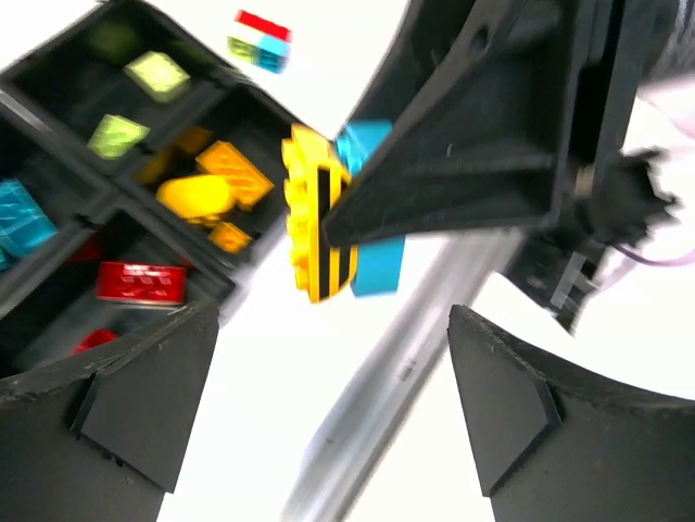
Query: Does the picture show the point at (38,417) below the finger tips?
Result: yes
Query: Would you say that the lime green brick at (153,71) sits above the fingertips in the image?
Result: yes
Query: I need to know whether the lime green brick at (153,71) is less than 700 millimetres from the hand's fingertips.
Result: yes
